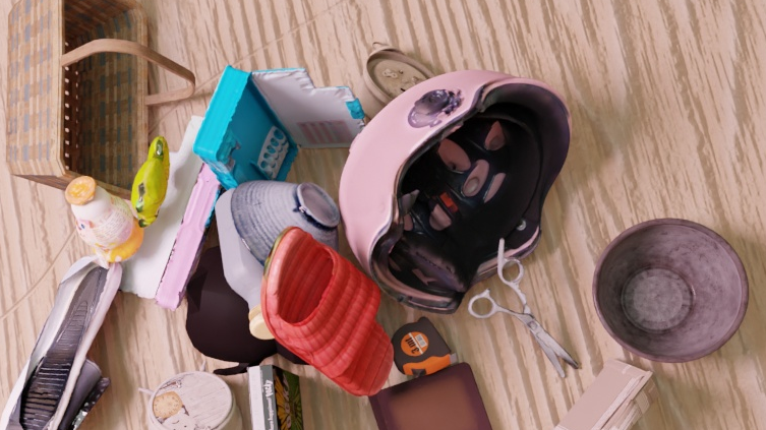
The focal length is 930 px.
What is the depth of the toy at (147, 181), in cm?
102.9
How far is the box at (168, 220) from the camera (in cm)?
105.9
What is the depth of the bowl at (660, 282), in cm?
95.1
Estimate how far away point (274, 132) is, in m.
0.931
